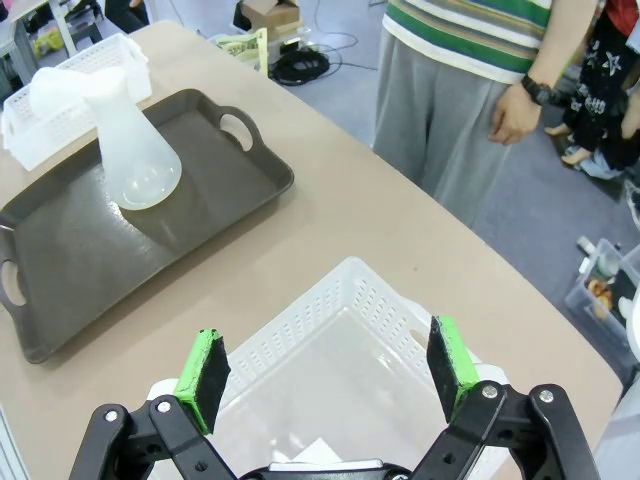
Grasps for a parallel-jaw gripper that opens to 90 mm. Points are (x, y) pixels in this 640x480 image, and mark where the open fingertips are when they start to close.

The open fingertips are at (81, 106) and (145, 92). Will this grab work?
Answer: Yes

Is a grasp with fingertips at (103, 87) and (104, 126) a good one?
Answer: Yes

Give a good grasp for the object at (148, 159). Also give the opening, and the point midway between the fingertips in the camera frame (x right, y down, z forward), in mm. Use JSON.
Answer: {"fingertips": [[80, 117], [141, 95]], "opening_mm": 73, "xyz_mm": [-221, -149, 316]}

